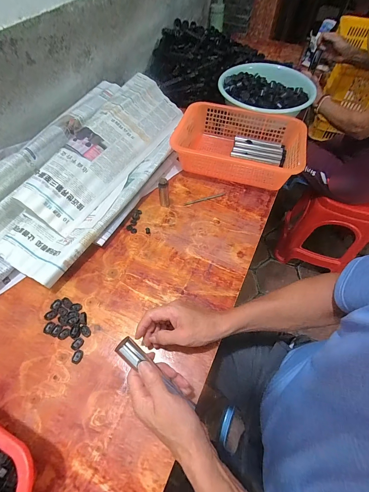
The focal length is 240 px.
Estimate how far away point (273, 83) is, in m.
0.745
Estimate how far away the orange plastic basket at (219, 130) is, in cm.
67.8
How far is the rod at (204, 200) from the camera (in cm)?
63.9
